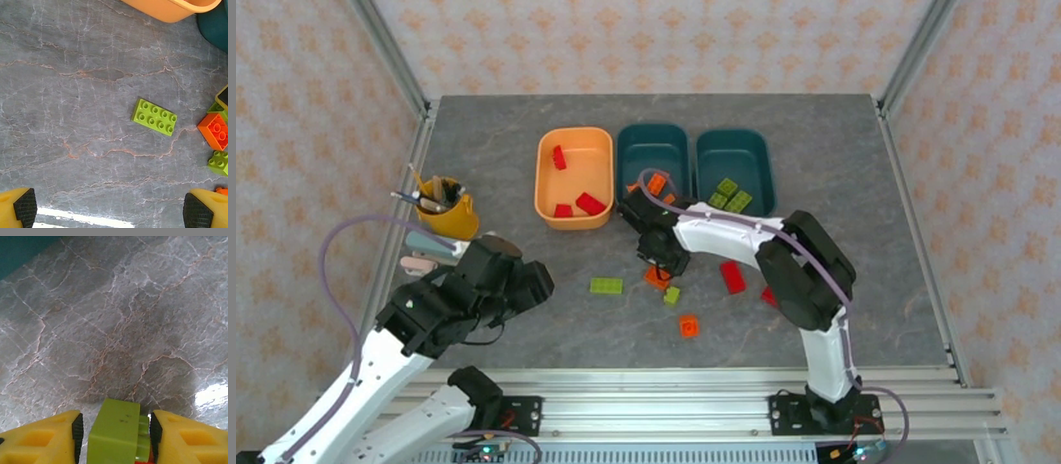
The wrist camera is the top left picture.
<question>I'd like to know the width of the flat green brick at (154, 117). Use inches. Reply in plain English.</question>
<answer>The breadth of the flat green brick at (154, 117) is about 1.3 in.</answer>
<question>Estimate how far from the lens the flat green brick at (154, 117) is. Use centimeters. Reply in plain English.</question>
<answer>In this image, the depth of the flat green brick at (154, 117) is roughly 29.2 cm.</answer>
